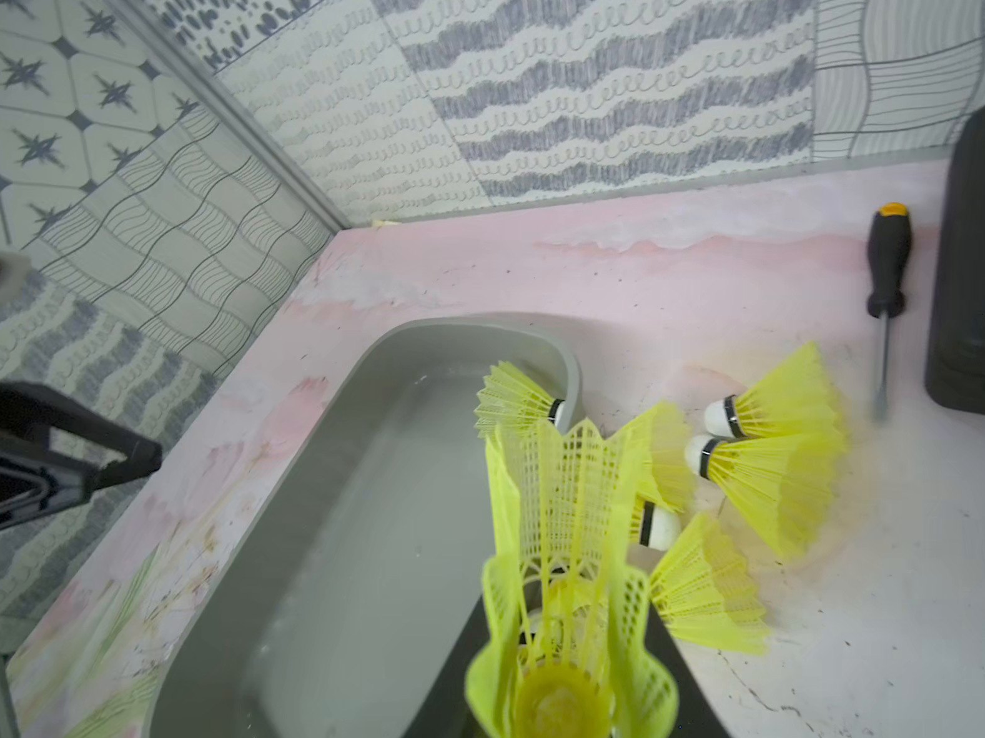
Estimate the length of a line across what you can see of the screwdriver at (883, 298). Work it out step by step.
Real span ≈ 14.9 cm
Endpoints: (872, 414), (893, 202)
Apparent span = √((893 - 872)² + (414 - 202)²) = 213 px
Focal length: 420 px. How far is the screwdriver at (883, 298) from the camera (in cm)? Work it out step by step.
Distance = focal length · real span / apparent span = 420 · 14.9 / 213 = 29.4 cm
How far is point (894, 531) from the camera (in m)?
0.224
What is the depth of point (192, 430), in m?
0.624
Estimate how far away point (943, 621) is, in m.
0.199
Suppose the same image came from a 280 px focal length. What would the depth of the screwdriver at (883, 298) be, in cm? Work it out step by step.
Distance = focal length · real span / apparent span = 280 · 14.9 / 213 = 19.6 cm
